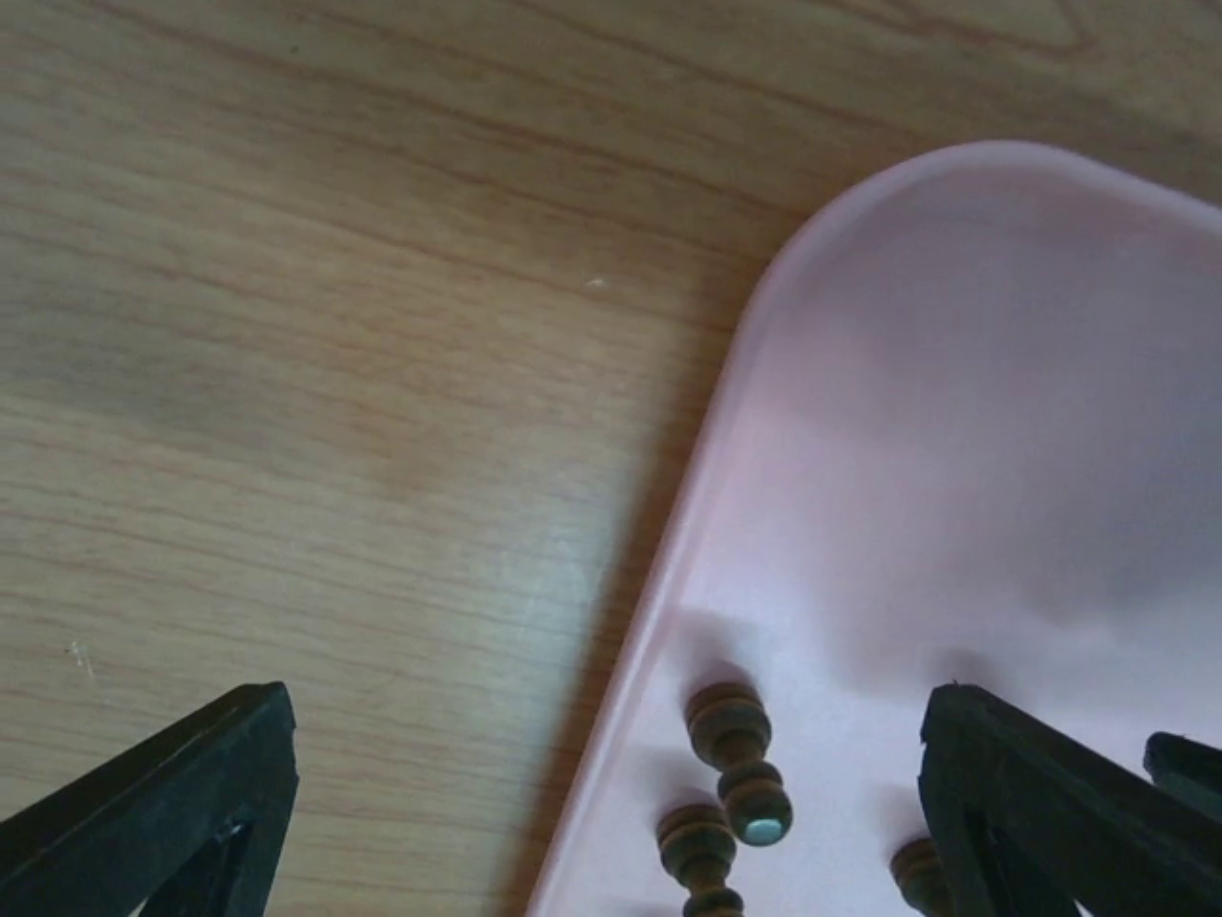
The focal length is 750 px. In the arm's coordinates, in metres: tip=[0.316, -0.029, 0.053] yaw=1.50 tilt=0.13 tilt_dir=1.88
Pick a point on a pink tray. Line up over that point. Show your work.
Pink tray: pixel (957, 469)
Going straight down, the gripper lands at: (582, 570)
Offset right in the image ~ 0.065 m
Offset up in the image ~ 0.019 m
Image right, in the arm's axes = (cos(yaw), sin(yaw)) = (cos(1.50), sin(1.50)) = (0.071, 0.997)
Image up, in the arm's axes = (-sin(yaw), cos(yaw)) = (-0.997, 0.071)
Move = offset right * image right + offset up * image up = 0.065 * (0.071, 0.997) + 0.019 * (-0.997, 0.071) = (-0.014, 0.066) m
Target = tip + move = (0.316, -0.029) + (-0.014, 0.066) = (0.302, 0.037) m
Length of the move = sqrt((-0.014)**2 + 0.066**2) = 0.067 m
Already lined up (within 0.02 m)? 0.067 >= 0.02, so no
